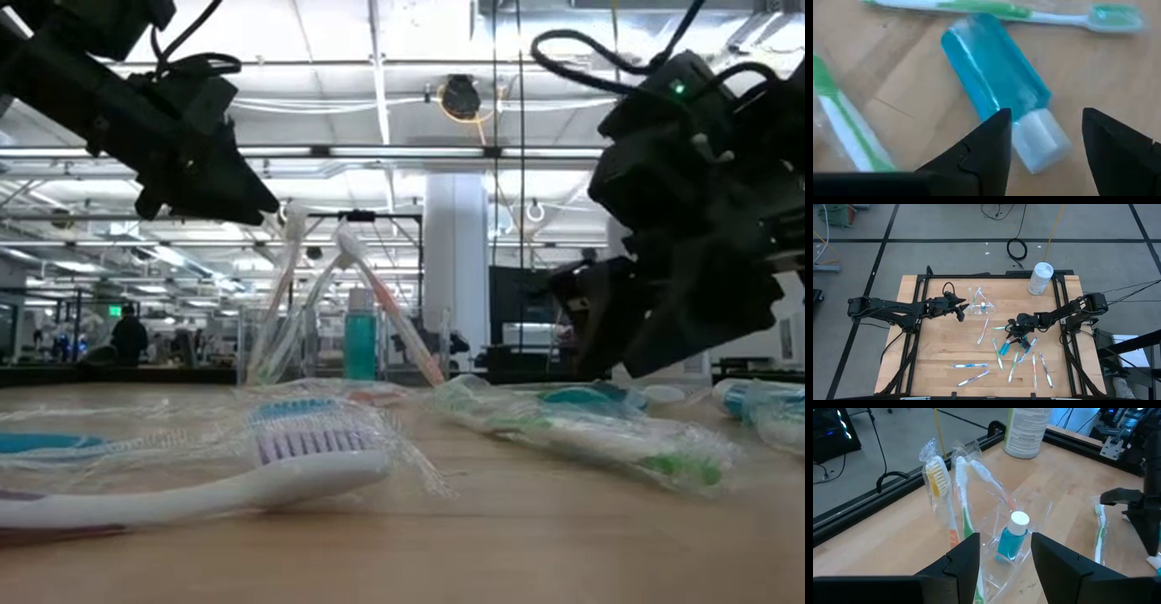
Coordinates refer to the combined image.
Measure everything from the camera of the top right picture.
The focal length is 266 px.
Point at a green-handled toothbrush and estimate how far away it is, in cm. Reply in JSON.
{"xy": [1002, 7], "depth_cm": 17.1}
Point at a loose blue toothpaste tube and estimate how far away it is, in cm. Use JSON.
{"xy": [997, 88], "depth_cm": 12.9}
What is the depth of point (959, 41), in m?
0.143
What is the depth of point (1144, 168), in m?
0.062
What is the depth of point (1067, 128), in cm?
13.3
